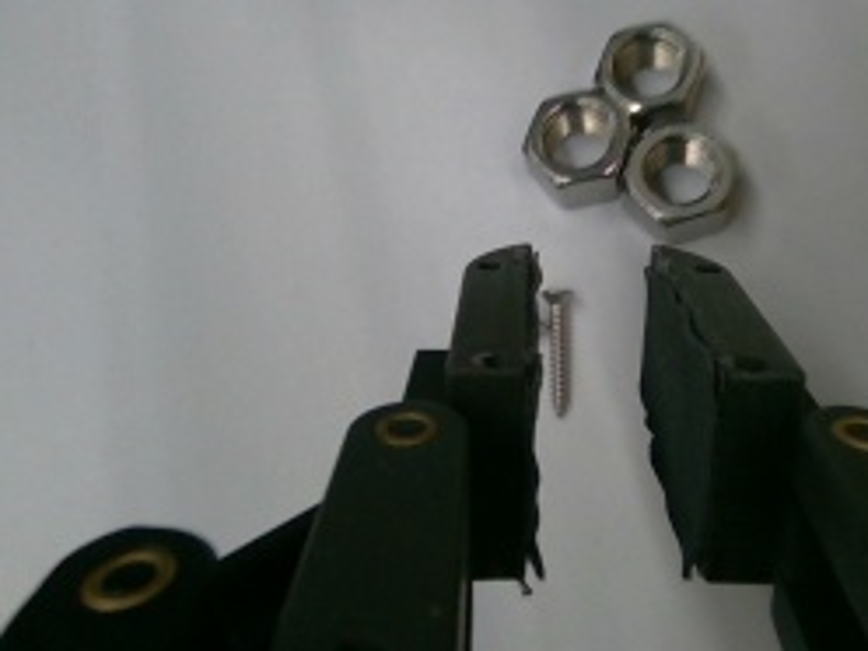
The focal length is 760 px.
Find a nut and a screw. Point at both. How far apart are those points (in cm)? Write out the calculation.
Nut: at (680, 208), depth ≈ 14.2 cm
Screw: at (558, 295), depth ≈ 15.3 cm
Difference in the image plane ≈ 2.8 cm
Depth difference = 15.3 - 14.2 = 1.1 cm
Distance = √(difference in the image plane² + depth difference²) = √(2.8² + 1.1²) = 3.0 cm
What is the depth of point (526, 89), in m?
0.17
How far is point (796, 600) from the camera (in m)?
0.07
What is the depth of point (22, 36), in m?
0.20
